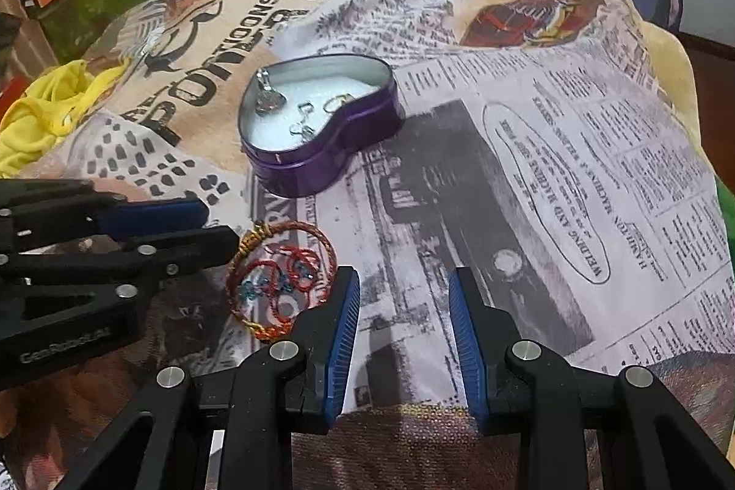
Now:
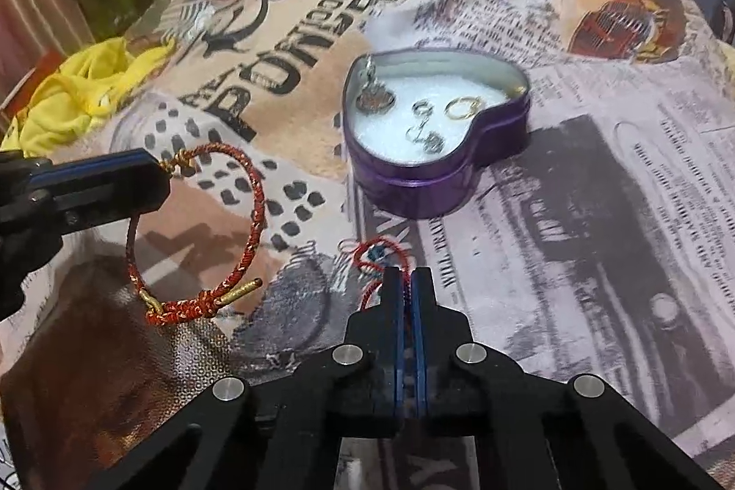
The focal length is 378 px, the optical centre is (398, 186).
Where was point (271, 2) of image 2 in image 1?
[201, 23]
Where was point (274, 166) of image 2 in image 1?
[193, 164]
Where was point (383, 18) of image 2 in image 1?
[289, 32]
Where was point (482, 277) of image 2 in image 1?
[339, 238]
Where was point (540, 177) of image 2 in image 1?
[401, 156]
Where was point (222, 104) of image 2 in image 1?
[154, 117]
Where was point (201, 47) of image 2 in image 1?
[142, 69]
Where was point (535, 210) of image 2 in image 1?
[391, 183]
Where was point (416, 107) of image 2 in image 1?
[300, 107]
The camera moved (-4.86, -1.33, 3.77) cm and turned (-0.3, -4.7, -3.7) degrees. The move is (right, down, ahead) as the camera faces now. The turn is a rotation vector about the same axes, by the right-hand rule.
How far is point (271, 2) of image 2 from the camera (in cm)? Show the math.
Same point in image 1: (201, 23)
Lens distortion: too large to triangulate
Depth ≈ 29.7 cm
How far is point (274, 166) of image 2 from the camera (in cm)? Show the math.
Same point in image 1: (193, 164)
Lens distortion: too large to triangulate
Depth ≈ 19.4 cm
